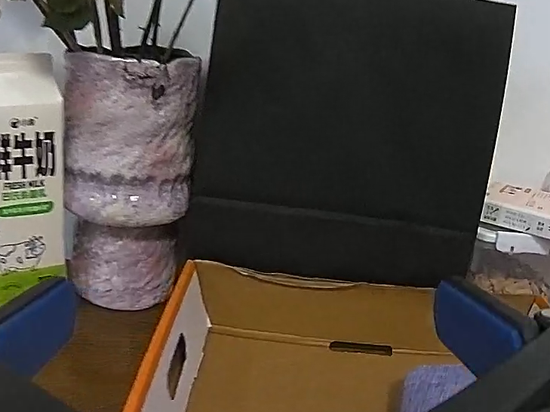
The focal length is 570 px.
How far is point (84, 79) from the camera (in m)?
0.450
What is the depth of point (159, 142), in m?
0.466
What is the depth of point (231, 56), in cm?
45.5
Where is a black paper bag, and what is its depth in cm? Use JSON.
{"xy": [348, 121], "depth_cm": 45.7}
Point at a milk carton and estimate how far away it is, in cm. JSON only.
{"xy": [16, 97], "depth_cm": 42.8}
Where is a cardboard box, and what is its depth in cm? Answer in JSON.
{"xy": [247, 352], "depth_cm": 46.3}
